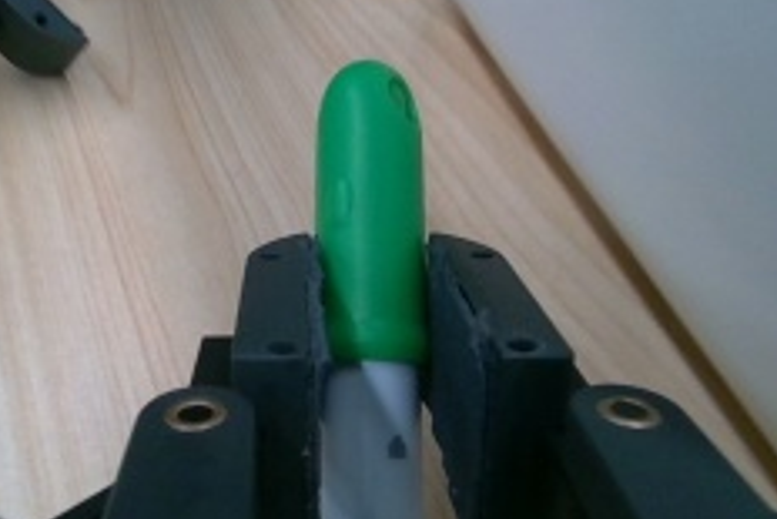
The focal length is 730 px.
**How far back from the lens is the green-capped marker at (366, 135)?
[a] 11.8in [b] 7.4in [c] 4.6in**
c

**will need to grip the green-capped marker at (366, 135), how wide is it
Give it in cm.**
1.6cm

